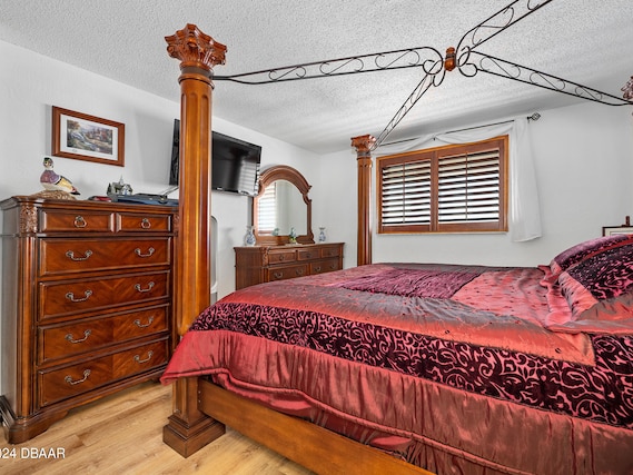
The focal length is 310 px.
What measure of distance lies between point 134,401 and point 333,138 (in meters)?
3.64

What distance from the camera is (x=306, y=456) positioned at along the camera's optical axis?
128 centimetres

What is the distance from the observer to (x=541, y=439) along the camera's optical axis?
2.66 ft

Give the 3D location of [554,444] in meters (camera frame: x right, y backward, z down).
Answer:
(0.64, -0.79, 0.56)

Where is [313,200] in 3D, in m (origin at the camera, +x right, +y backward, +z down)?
(-0.04, -5.01, -0.60)

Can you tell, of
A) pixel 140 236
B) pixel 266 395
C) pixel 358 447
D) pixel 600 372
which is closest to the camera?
pixel 600 372

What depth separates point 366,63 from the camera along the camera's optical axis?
7.85 feet

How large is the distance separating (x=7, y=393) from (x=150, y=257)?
112 centimetres

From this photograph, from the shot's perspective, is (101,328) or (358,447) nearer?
(358,447)

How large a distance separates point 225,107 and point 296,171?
1.53m

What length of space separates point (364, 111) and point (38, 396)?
3.45m

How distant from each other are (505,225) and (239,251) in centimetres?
318

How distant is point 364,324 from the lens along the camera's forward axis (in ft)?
3.79

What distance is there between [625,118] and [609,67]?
92 cm

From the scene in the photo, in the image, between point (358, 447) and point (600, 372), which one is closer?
point (600, 372)

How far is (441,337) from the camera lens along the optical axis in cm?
100

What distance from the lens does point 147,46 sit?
7.40 feet

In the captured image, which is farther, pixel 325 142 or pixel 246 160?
pixel 325 142

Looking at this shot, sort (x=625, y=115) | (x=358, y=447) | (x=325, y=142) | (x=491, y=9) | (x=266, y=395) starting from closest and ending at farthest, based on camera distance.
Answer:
(x=358, y=447)
(x=266, y=395)
(x=491, y=9)
(x=625, y=115)
(x=325, y=142)

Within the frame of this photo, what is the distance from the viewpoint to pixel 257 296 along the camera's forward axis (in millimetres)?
1538

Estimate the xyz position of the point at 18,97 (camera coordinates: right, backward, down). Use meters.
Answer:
(-2.07, -2.26, -0.98)

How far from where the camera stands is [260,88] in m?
2.87

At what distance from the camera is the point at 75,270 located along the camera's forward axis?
1.99m
